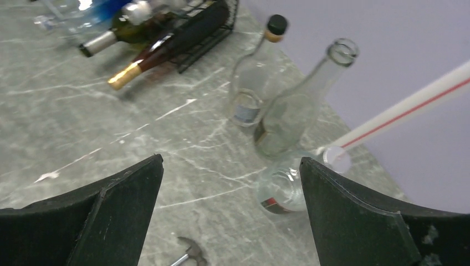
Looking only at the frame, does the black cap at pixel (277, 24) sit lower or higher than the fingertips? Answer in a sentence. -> In the frame, the black cap at pixel (277, 24) appears higher than the fingertips.
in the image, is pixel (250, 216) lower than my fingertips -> Yes.
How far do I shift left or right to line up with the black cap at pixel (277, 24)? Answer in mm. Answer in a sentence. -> The arm's lateral step to align the jaws with the black cap at pixel (277, 24) is 55 mm to the right.
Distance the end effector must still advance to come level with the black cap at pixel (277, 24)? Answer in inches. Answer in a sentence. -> The approach-axis offset between the TCP and the black cap at pixel (277, 24) is 9.0 in.
